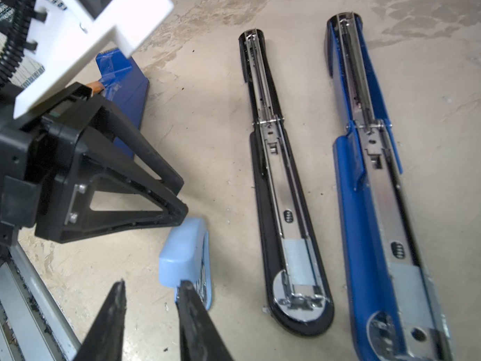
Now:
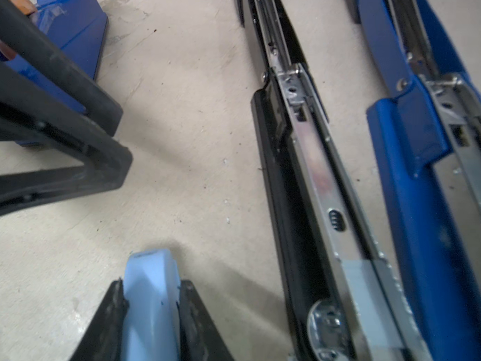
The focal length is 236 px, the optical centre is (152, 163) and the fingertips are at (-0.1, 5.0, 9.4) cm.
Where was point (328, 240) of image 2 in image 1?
[281, 229]
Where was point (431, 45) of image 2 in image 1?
[370, 98]
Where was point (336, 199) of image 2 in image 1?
[290, 203]
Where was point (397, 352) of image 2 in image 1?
[311, 287]
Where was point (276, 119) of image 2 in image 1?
[260, 152]
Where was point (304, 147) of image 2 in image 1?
[273, 171]
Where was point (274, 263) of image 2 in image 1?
[258, 249]
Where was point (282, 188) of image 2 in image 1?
[266, 200]
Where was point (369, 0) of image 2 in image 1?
[336, 63]
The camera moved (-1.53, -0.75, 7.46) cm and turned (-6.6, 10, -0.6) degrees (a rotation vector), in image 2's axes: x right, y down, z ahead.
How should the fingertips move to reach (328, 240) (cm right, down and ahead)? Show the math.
In image 1: (281, 229)
Lens distortion: small
Corrected for the turn = (281, 229) rotated by (6.6, -10, 0.6) degrees = (229, 198)
Disparity in x = 229 − 328 = -99 px
Pixels from centre = 229 − 152 = 77 px
Depth = (focal length × move right − pixels from centre × move ahead) / disparity = (236 × (-1.53) − 77 × 7.46) / (-99) = (-361.08 − 574.42) / (-99) = -935.5 / (-99) = 9.4 cm
Right of the camera ≈ 7.1 cm
Down from the camera ≈ 2.9 cm
Offset = (right, down, depth) − fingertips = (7.1, 2.9, 9.4) − (-0.1, 5.0, 9.4) = (7.2, -2.1, 0.0) cm
Is that point where the fingertips would close? no
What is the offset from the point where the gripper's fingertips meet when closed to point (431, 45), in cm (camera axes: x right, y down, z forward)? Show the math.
In image 1: (370, 98)
Lens distortion: small
Corrected for the turn = (370, 98) rotated by (6.6, -10, 0.6) degrees = (310, 80)
Disparity in x = 310 − 431 = -121 px
Pixels from centre = 310 − 152 = 158 px
Depth = (focal length × move right − pixels from centre × move ahead) / disparity = (236 × (-1.53) − 158 × 7.46) / (-121) = (-361.08 − 1178.68) / (-121) = -1539.76 / (-121) = 12.7 cm
Right of the camera ≈ 15.1 cm
Down from the camera ≈ -6.0 cm
Offset = (right, down, depth) − fingertips = (15.1, -6.0, 12.7) − (-0.1, 5.0, 9.4) = (15.2, -11.0, 3.3) cm
Is that point where the fingertips would close? no
